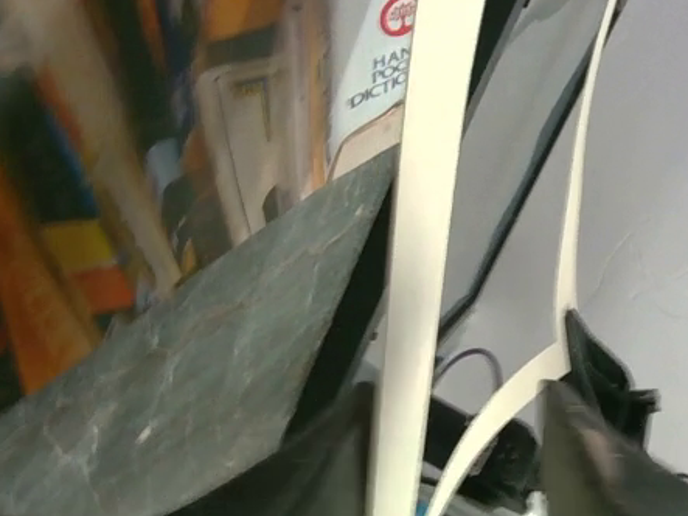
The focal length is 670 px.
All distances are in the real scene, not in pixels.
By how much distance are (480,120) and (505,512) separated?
42.2 centimetres

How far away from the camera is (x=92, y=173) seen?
11.0cm

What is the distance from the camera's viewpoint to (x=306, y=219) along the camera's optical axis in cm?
20.4

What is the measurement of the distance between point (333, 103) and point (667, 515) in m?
0.132

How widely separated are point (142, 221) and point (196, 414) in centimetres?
8.9

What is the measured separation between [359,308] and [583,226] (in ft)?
2.097

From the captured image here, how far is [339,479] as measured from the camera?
0.299 ft

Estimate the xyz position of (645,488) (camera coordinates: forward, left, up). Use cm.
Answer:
(7.7, -3.7, -2.9)

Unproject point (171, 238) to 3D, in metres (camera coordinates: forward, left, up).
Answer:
(0.137, 0.032, 0.003)

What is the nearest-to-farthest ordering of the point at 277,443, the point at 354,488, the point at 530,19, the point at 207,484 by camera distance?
the point at 354,488, the point at 207,484, the point at 277,443, the point at 530,19

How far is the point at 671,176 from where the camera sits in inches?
31.22

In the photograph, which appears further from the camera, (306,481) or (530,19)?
(530,19)

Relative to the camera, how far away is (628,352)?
849 mm

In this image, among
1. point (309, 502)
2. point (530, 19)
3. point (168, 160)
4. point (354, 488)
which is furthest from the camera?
point (530, 19)

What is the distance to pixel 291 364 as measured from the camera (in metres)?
0.258

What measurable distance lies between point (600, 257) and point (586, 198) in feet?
0.263

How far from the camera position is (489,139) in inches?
15.80

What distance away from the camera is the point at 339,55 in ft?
0.539

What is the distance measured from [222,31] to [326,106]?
0.053m

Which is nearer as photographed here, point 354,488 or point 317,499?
point 317,499

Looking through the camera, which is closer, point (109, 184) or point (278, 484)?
point (278, 484)

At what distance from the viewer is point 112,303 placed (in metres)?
0.129

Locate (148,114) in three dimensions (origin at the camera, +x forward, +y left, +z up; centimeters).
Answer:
(11.4, 3.0, 2.2)
